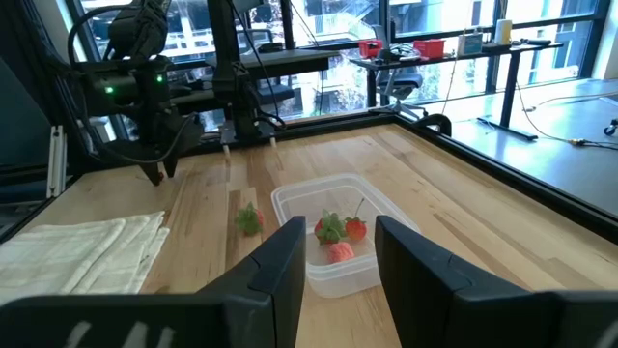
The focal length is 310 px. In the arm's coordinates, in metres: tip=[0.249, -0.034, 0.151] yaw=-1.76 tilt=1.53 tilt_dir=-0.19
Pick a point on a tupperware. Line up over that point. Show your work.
Tupperware: pixel (334, 253)
Where the gripper would land: below the image
Gap right in the image ≈ 0.000 m
Gap up in the image ≈ 0.203 m
Image right, in the arm's axes = (cos(yaw), sin(yaw)) = (cos(-1.76), sin(-1.76)) = (-0.188, -0.982)
Image up, in the arm's axes = (-sin(yaw), cos(yaw)) = (0.982, -0.188)
Move = gap right × image right + gap up × image up = 0.000 × (-0.188, -0.982) + 0.203 × (0.982, -0.188) = (0.199, -0.038) m
Goal = tip + move = (0.249, -0.034) + (0.199, -0.038) = (0.448, -0.072) m
Length of the move = √(0.199² + (-0.038)²) = 0.203 m
Lined up to begin with (within 0.02 m)? 0.203 ≥ 0.02, so no
